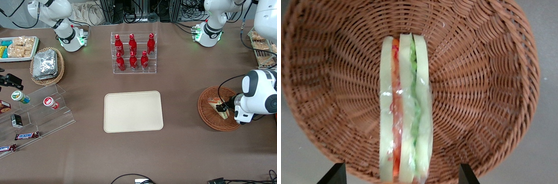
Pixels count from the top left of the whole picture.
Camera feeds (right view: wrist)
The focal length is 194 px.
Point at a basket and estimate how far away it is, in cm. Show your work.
Position in the image: (482, 57)
Endpoints: (282, 86), (539, 86)
Size in pixels = 539 − 282 = 257 px
Physical size ≈ 29.0 cm
Depth = focal length × physical size / size in pixels = 194 × 29.0 / 257 = 21.9 cm
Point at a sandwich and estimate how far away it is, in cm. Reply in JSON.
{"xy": [405, 109], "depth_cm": 18.7}
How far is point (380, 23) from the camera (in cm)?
22.5
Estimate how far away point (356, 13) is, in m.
0.23
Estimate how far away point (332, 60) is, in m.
0.26
